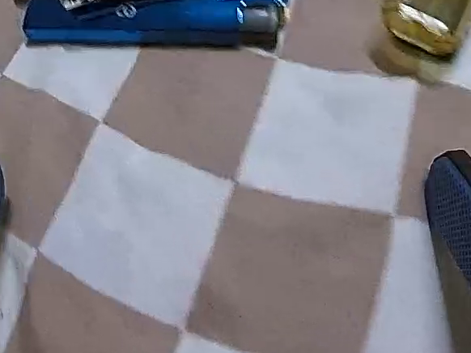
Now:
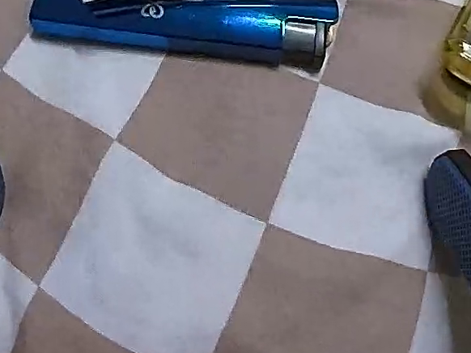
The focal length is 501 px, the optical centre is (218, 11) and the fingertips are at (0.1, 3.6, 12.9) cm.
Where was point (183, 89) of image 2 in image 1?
[157, 74]
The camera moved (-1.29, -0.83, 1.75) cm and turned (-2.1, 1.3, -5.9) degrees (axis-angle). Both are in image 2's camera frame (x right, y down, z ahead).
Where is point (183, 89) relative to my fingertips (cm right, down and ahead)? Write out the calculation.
Match in image 1: (157, 74)
Lens distortion: small
Corrected for the turn = (157, 74) rotated by (2.1, -1.3, 5.9) degrees = (140, 48)
Parallax in x = 140 - 183 = -43 px
Pixels from centre = 140 - 218 = -78 px
Depth = (focal length · move right - pixels from centre · move ahead) / parallax = (501 · (-1.29) - (-78) · 1.75) / (-43) = (-646.29 - (-136.5)) / (-43) = -509.79 / (-43) = 11.9 cm
Right of the camera = (x - centre x) · depth / focal length = (183 - 218) · 11.9 / 501 = -0.8 cm
Down from the camera = (y - centre y) · depth / focal length = (89 - 11) · 11.9 / 501 = 1.9 cm
From the fingertips = (right, down, depth) - fingertips = (-0.8, 1.9, 11.9) - (0.1, 3.6, 12.9) = (-0.9, -1.7, -1.0) cm
Is that point where the fingertips would close? no
